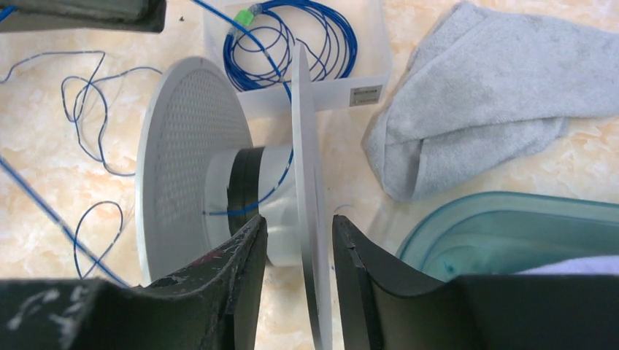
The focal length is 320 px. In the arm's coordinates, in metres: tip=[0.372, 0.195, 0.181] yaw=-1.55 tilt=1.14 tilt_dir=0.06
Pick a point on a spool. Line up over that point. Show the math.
Spool: pixel (205, 174)
Where the gripper would land: (301, 220)
Gap right in the picture ≈ -0.056 m
Gap up in the picture ≈ 0.029 m
Picture right, in the arm's axes = (cos(yaw), sin(yaw)) = (cos(-1.55), sin(-1.55)) = (0.021, -1.000)
Picture up, in the arm's axes = (-sin(yaw), cos(yaw)) = (1.000, 0.021)
Move = gap right · picture right + gap up · picture up = -0.056 · (0.021, -1.000) + 0.029 · (1.000, 0.021) = (0.028, 0.057) m
Target = tip + move = (0.372, 0.195) + (0.028, 0.057) = (0.400, 0.252) m
Length of the move = √(0.028² + 0.057²) = 0.064 m
Lined up before the move (within 0.02 m)? 0.064 ≥ 0.02, so no
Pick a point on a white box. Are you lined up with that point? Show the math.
White box: pixel (265, 102)
Where the gripper would land: (301, 220)
Gap right in the picture ≈ -0.048 m
Gap up in the picture ≈ 0.132 m
Picture right, in the arm's axes = (cos(yaw), sin(yaw)) = (cos(-1.55), sin(-1.55)) = (0.021, -1.000)
Picture up, in the arm's axes = (-sin(yaw), cos(yaw)) = (1.000, 0.021)
Move = gap right · picture right + gap up · picture up = -0.048 · (0.021, -1.000) + 0.132 · (1.000, 0.021) = (0.131, 0.051) m
Target = tip + move = (0.372, 0.195) + (0.131, 0.051) = (0.503, 0.246) m
Length of the move = √(0.131² + 0.051²) = 0.141 m
Lined up (within 0.02 m)? 0.141 ≥ 0.02, so no
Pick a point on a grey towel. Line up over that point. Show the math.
Grey towel: pixel (512, 72)
Where the gripper would land: (301, 220)
Gap right in the picture ≈ 0.180 m
Gap up in the picture ≈ 0.146 m
Picture right, in the arm's axes = (cos(yaw), sin(yaw)) = (cos(-1.55), sin(-1.55)) = (0.021, -1.000)
Picture up, in the arm's axes = (-sin(yaw), cos(yaw)) = (1.000, 0.021)
Move = gap right · picture right + gap up · picture up = 0.180 · (0.021, -1.000) + 0.146 · (1.000, 0.021) = (0.150, -0.177) m
Target = tip + move = (0.372, 0.195) + (0.150, -0.177) = (0.522, 0.018) m
Length of the move = √(0.150² + (-0.177)²) = 0.232 m
Lined up before the move (within 0.02 m)? 0.232 ≥ 0.02, so no
